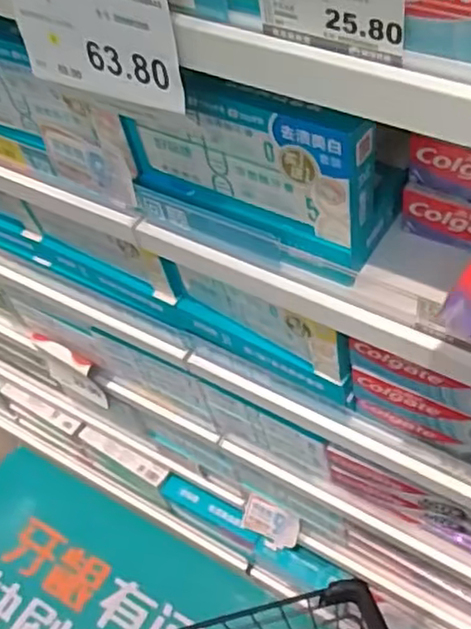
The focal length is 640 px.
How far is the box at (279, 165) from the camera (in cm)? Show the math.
Edge pixels: (120, 117), (398, 213)
Actual span ≈ 24.5 cm
Span in pixels = √((398 − 120)² + (213 − 117)²) = 294 px
Distance from the camera = focal length × actual span / span in pixels = 640 × 24.5 / 294 = 53.3 cm
